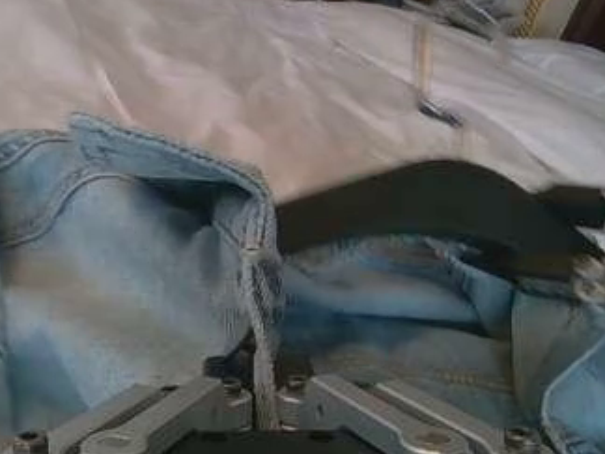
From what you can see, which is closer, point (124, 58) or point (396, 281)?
point (396, 281)

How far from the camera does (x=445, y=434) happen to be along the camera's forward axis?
0.515 ft

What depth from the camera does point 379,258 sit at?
1.603 feet

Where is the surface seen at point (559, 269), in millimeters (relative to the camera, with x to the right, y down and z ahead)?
(117, 19, 356)

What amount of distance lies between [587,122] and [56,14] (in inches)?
28.77

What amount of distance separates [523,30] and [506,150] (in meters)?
1.714

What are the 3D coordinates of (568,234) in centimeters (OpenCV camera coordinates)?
(12.5, 0.3, 36.9)

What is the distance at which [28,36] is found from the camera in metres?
0.709

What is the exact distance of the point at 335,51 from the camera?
1323 millimetres

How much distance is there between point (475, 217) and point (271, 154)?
0.325 meters

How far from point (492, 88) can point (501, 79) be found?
59 mm

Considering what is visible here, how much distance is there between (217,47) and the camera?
1011mm

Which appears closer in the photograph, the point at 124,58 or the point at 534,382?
the point at 534,382

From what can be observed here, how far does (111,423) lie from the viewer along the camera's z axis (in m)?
0.157

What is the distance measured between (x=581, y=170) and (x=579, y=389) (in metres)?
0.614

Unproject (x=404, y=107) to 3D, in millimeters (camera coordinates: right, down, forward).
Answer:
(136, -164, 1021)

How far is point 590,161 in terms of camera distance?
96.8 centimetres

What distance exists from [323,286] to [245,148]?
0.743 feet

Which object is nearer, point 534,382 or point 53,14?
point 534,382

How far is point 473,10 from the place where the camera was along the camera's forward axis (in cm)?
233.9

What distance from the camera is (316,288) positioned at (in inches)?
17.84
